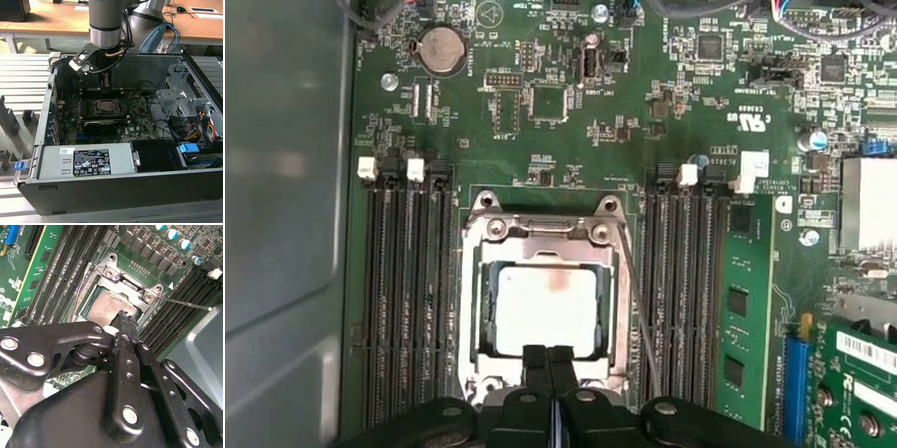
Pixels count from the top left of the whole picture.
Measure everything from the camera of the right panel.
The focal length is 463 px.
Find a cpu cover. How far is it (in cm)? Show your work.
Location: (543, 236)
Opposite edges: (460, 296), (630, 302)
Size in the image = √((630 - 460)² + (302 - 296)²) = 170 px
Physical size ≈ 7.7 cm
Distance = focal length · physical size / size in the image = 463 · 7.7 / 170 = 21.0 cm
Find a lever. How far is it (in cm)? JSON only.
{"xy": [637, 305], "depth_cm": 20.7}
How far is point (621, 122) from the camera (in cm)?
21.0
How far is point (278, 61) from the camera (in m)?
0.148
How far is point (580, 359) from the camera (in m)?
0.200
